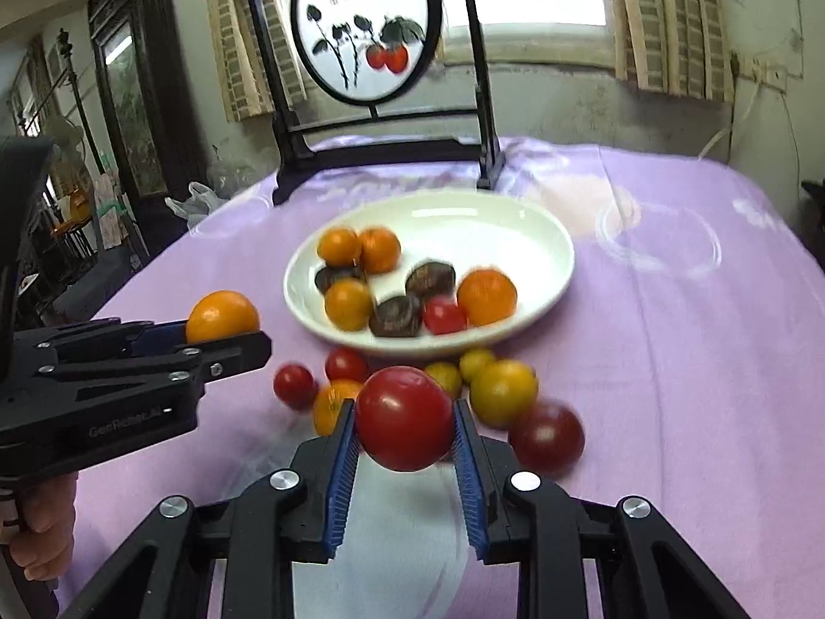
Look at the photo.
Is the tomato small enough across to fit a 70 millimeters opening?
=> yes
